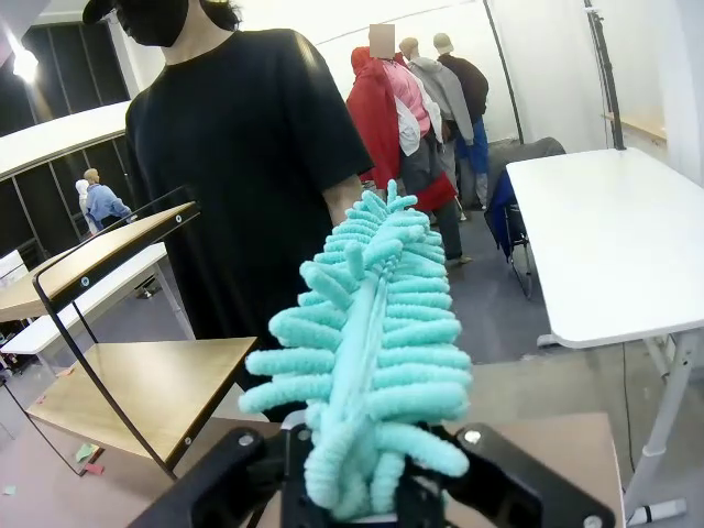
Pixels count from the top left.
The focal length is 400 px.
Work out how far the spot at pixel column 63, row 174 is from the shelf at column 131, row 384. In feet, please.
Approximately 25.7 ft
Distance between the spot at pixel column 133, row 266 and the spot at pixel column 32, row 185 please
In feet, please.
Approximately 19.6 ft
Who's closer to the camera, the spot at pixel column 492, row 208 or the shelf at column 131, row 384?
The shelf at column 131, row 384
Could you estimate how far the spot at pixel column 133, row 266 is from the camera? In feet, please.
Approximately 6.6 ft
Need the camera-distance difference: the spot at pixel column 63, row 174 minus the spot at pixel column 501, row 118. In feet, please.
Approximately 3.2 ft
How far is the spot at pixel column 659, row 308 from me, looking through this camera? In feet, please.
Approximately 1.6 ft
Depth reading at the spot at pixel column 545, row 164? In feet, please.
Approximately 4.3 ft
